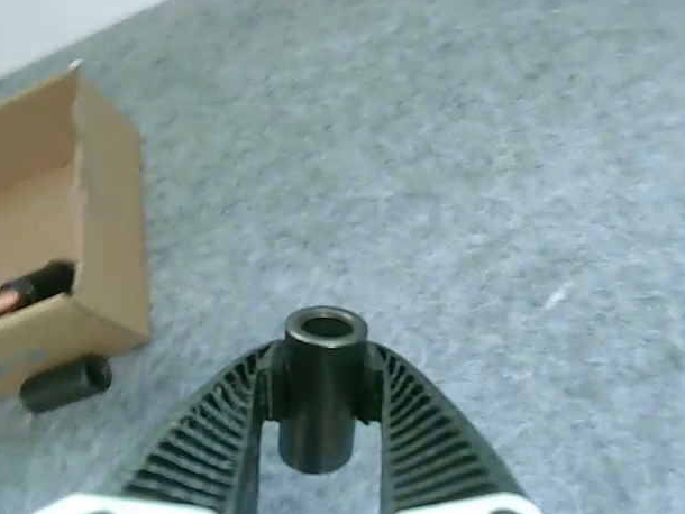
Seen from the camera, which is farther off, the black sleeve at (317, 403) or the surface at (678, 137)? Given the black sleeve at (317, 403) and the surface at (678, 137), the farther one from the lens is the surface at (678, 137).
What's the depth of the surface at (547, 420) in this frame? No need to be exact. The distance between the camera and the surface at (547, 420) comes out to 17 centimetres.
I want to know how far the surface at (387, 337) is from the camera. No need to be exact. The camera sees the surface at (387, 337) at a depth of 20 centimetres.
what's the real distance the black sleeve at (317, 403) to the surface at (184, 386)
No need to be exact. Taking depth into account, the black sleeve at (317, 403) and the surface at (184, 386) are 13 centimetres apart.
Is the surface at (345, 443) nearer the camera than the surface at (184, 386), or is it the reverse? Out of the surface at (345, 443) and the surface at (184, 386), closest to the camera is the surface at (345, 443).
